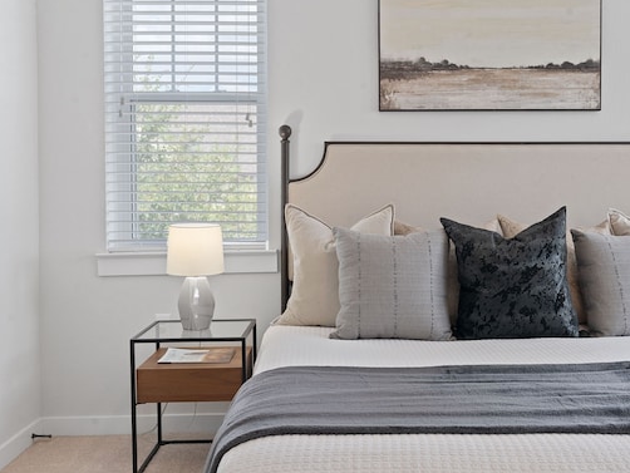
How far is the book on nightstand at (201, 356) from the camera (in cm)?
303.3
